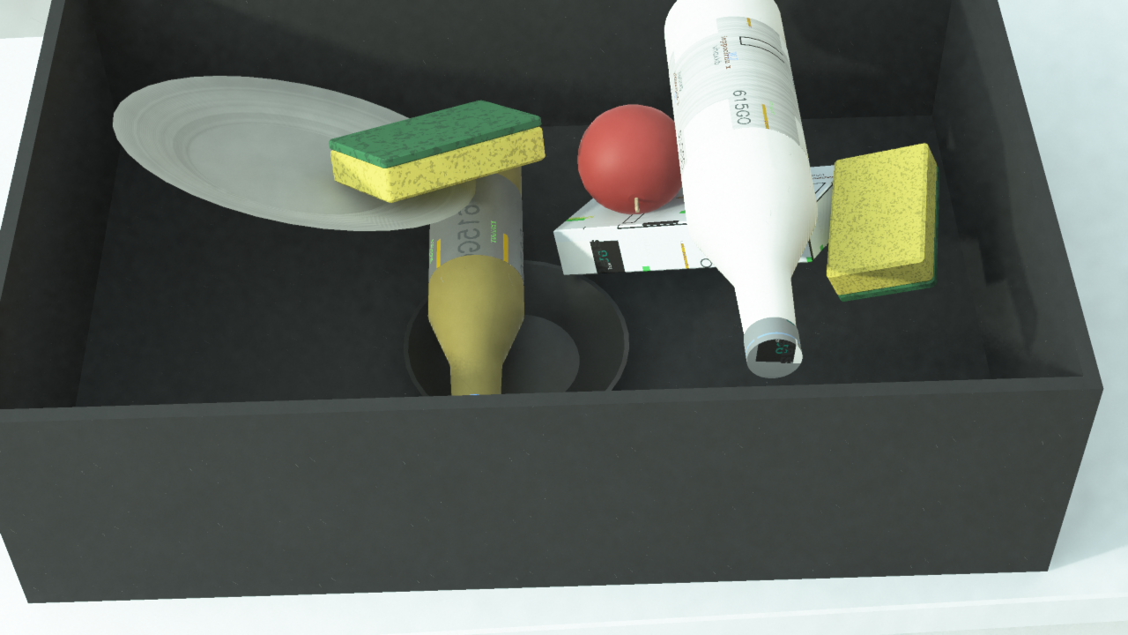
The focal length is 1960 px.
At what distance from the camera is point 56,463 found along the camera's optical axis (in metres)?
1.049

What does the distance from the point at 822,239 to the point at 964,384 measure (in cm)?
19.8

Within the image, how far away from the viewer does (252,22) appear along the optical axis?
132.8cm

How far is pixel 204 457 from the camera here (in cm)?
104.9

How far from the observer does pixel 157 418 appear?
1.023 metres

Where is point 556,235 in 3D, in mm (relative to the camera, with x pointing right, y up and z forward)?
(-5, 53, 1260)

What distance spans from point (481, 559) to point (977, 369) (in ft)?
1.158

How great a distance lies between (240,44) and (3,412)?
0.402m

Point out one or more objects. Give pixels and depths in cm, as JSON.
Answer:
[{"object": "sponge", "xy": [884, 223], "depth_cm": 117.6}, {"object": "plate", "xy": [268, 151], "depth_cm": 123.8}]

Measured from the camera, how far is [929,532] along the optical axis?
1.121 meters

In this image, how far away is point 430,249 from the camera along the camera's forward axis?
4.090 ft

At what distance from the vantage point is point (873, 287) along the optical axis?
1175mm

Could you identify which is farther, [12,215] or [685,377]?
[685,377]

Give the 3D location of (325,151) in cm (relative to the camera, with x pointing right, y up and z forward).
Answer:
(-15.3, 10.7, 126.0)

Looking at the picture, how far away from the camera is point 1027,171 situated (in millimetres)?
1138

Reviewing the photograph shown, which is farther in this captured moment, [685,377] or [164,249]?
[164,249]

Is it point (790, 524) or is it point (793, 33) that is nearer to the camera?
point (790, 524)

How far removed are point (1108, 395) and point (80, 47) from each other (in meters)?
0.702
